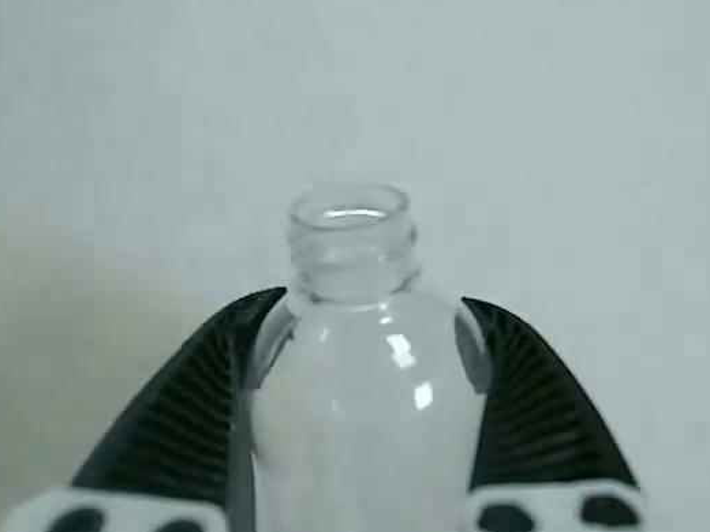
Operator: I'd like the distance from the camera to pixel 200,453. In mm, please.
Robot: About 94 mm.
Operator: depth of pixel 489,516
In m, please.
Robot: About 0.079 m.
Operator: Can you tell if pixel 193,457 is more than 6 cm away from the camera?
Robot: Yes.
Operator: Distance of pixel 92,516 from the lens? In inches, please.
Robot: About 3.2 in.
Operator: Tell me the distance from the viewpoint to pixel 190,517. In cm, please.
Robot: About 7.9 cm.
